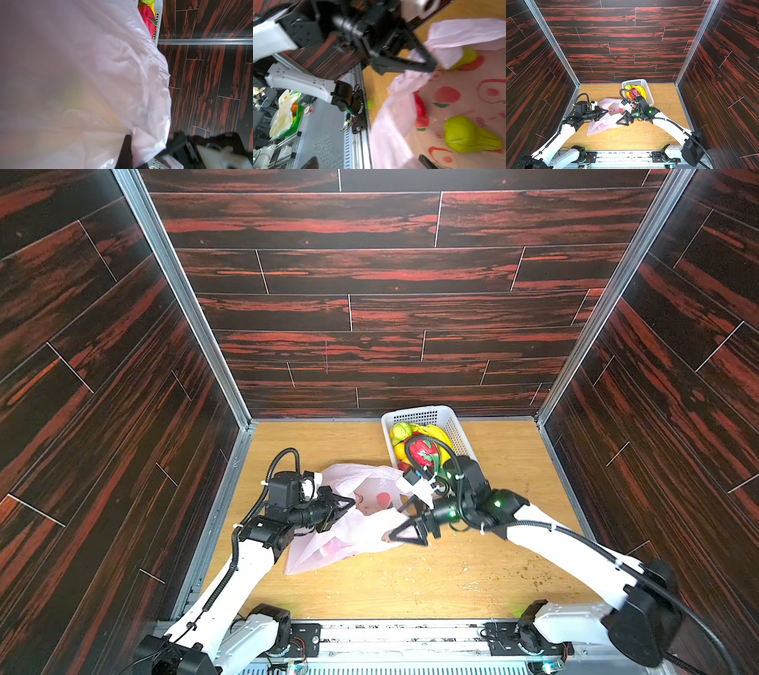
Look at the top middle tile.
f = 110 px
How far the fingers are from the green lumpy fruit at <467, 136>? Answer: 227 mm
